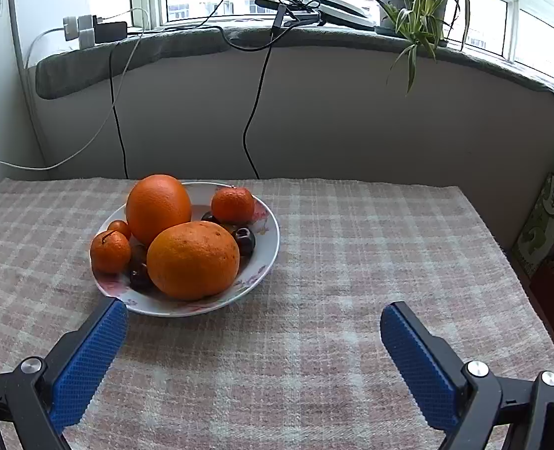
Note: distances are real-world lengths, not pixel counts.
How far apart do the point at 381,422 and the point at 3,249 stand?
0.45 meters

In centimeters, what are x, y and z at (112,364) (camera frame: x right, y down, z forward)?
(-12.4, 10.9, 19.3)

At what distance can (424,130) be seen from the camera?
481 mm

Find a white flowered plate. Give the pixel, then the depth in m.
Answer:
(267, 244), 0.272 m

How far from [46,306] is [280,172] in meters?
0.42

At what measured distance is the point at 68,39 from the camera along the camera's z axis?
15.64 inches

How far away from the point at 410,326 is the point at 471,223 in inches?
13.06

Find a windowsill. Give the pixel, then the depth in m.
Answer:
(249,41), 0.402 m

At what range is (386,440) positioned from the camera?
15.8 centimetres

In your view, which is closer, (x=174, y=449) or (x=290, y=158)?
(x=174, y=449)

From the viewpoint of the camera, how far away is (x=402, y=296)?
26.1 cm

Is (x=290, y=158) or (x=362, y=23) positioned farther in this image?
(x=362, y=23)

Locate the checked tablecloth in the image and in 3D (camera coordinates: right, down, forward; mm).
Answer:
(299,374), at (18, 107, 202)

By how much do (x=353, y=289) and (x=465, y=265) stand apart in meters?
0.14

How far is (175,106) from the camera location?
46.3 cm

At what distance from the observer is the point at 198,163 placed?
52.3 centimetres

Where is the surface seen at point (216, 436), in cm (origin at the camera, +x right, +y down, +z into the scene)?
(-3.6, 13.7, 16.0)

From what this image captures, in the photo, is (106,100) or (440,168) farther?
(440,168)

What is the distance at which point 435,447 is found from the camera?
148mm

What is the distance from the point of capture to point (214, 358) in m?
0.21
